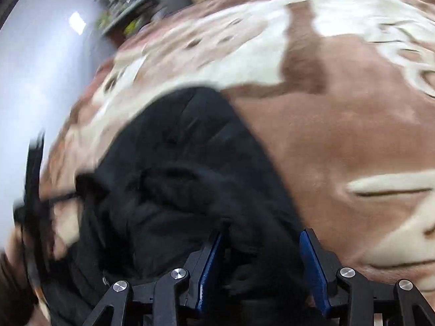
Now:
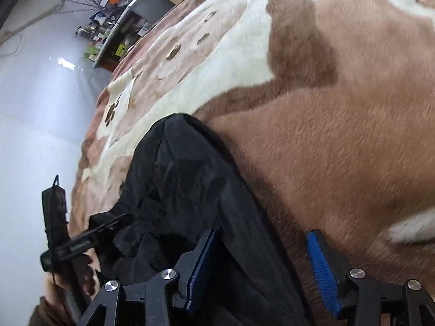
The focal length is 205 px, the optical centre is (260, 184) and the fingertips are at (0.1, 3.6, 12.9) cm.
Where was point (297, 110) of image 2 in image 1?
[295, 105]
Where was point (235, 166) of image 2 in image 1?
[244, 130]
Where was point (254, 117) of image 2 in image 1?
[263, 104]
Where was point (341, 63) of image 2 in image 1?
[331, 83]
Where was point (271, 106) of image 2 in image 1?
[276, 100]
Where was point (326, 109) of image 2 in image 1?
[315, 107]
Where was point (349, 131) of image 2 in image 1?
[328, 121]
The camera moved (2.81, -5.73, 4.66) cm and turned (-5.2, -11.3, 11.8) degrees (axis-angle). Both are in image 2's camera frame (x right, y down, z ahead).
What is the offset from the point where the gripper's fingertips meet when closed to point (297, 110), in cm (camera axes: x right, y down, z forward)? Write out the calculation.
In image 1: (295, 105)
Lens distortion: too large to triangulate
Depth ≈ 13.7 cm
Right of the camera ≈ 2.6 cm
Down from the camera ≈ -5.2 cm
Offset = (right, down, depth) - fingertips = (2.6, -5.2, 13.7) - (0.1, 3.6, 12.9) = (2.5, -8.8, 0.8) cm
If I closed now, would that point be between the fingertips? no
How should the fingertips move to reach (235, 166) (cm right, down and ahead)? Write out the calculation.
In image 1: (244, 130)
Lens distortion: small
With the camera's turn undone = (244, 130) rotated by (5.2, 11.3, -11.8) degrees = (271, 110)
Parallax in y = 110 - 166 = -56 px
Pixels from centre = 110 - 184 = -74 px
Depth = (focal length · move down - pixels from centre · move ahead) / parallax = (205 · (-5.73) - (-74) · 4.66) / (-56) = (-1174.65 - (-344.84)) / (-56) = -829.81 / (-56) = 14.8 cm
Right of the camera = (x - centre x) · depth / focal length = (235 - 260) · 14.8 / 205 = -1.8 cm
Down from the camera = (y - centre y) · depth / focal length = (166 - 184) · 14.8 / 205 = -1.3 cm
Offset = (right, down, depth) - fingertips = (-1.8, -1.3, 14.8) - (0.1, 3.6, 12.9) = (-1.9, -4.9, 1.9) cm
If I closed now, would that point be between the fingertips? no
